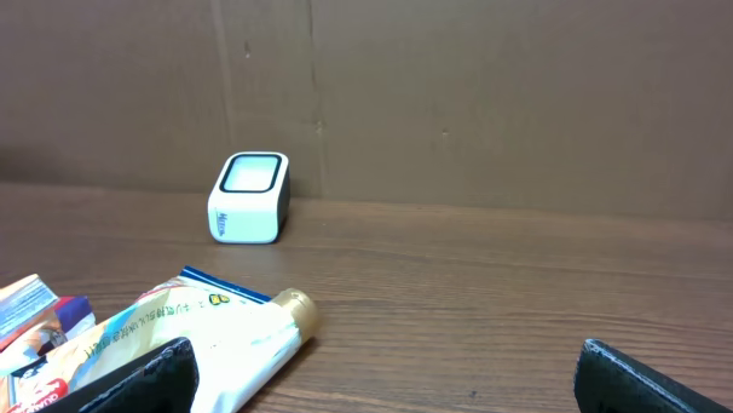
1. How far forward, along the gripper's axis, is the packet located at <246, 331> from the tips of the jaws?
16.6 cm.
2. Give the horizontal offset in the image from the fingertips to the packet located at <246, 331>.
10.7 cm to the left.
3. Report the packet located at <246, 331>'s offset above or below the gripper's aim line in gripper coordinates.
13.5 cm down.
